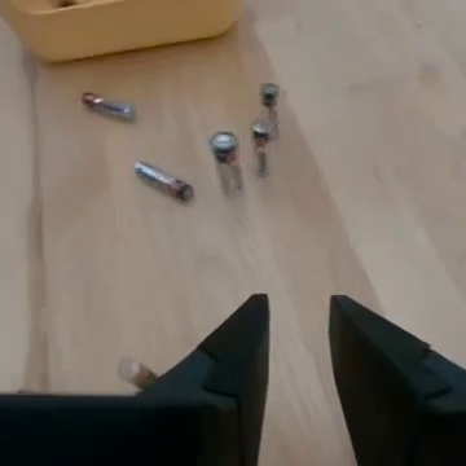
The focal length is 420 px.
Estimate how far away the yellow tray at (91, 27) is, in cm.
32.4
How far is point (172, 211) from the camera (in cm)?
27.2
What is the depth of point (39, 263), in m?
0.259
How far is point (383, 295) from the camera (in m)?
0.239
